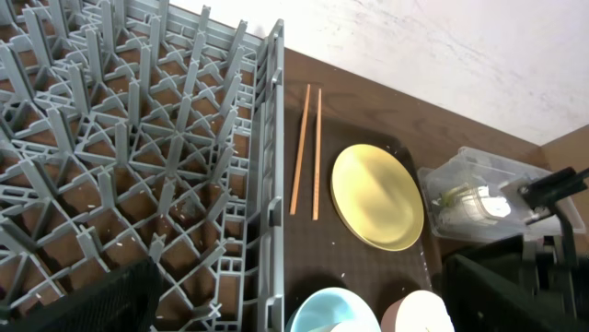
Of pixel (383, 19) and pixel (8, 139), pixel (383, 19) is higher.
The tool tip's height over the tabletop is 27.1cm.
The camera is 36.1cm above the tabletop.
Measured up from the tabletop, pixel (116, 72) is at 1.7cm.
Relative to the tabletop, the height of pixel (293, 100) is 0.0cm.
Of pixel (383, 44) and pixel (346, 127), pixel (383, 44) is higher.
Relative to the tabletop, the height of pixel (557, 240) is 23.7cm.
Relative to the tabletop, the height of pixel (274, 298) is 9.0cm.
